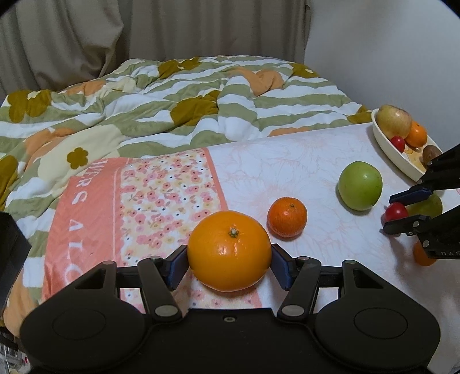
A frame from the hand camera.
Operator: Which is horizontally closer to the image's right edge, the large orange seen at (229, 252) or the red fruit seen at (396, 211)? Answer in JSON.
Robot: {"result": "the red fruit"}
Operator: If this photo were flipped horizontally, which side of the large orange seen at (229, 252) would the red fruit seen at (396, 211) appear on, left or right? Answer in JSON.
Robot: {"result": "left"}
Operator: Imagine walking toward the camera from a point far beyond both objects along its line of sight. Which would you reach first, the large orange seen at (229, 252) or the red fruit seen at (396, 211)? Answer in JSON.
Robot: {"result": "the red fruit"}
